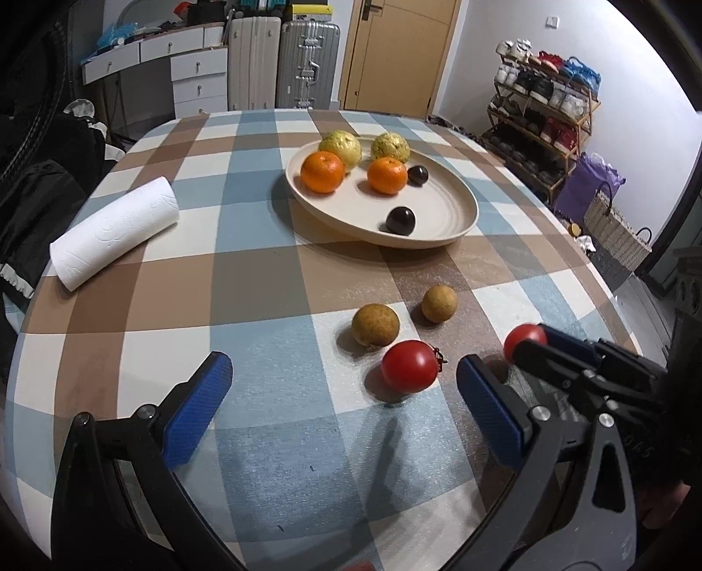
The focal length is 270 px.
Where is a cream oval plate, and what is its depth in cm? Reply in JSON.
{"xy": [444, 207], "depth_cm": 27.8}
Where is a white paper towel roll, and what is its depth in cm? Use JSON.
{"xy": [145, 211], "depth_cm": 16.5}
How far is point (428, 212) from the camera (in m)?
0.26
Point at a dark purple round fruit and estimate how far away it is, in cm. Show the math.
Position in the image: (400, 221)
Opposite edges: (387, 216), (415, 224)
Size in the image = sqrt((415 - 387)**2 + (224 - 216)**2) = 29 px
Actual size ~ 2.4 cm
Depth = focal length * actual size / size in the image = 270 * 2.4 / 29 = 22.3 cm
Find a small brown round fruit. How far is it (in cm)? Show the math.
Position in the image: (376, 324)
Opposite edges: (351, 325), (399, 325)
Size in the image = 399 - 351 = 48 px
Actual size ~ 2.7 cm
Depth = focal length * actual size / size in the image = 270 * 2.7 / 48 = 15.2 cm
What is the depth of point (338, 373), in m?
0.15
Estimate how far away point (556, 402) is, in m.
0.15
